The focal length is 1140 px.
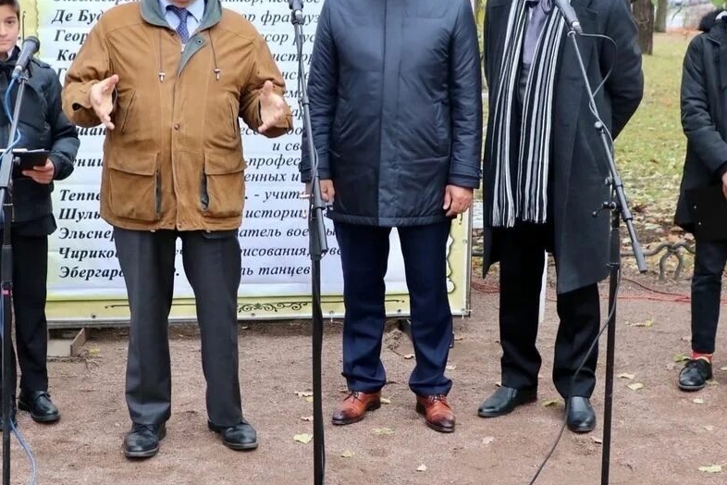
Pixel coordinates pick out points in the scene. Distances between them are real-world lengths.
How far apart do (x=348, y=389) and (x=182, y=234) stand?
1.25 meters

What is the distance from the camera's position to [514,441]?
4687mm

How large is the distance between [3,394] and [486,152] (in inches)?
88.8

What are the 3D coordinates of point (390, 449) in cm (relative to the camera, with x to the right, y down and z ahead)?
(11, 82, 457)

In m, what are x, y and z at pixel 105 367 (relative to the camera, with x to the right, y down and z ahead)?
(-1.27, 0.62, 5.65)

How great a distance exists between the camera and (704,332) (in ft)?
17.7

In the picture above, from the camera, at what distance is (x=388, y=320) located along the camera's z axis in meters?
6.33

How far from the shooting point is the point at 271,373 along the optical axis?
5.62m

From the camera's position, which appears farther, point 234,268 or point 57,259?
point 57,259

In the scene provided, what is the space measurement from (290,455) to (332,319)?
187cm

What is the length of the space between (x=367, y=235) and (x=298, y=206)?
132cm

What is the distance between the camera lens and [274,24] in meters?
5.79

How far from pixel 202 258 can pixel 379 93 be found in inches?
37.3

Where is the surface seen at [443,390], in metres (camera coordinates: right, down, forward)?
(0.34, 0.62, 4.86)

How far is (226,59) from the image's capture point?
426 cm

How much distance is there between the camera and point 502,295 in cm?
499

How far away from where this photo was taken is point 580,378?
16.0ft

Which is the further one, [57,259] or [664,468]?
[57,259]

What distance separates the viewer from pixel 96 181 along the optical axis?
18.9 ft

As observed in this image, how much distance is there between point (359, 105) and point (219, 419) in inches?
54.2

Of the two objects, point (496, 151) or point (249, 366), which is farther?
point (249, 366)
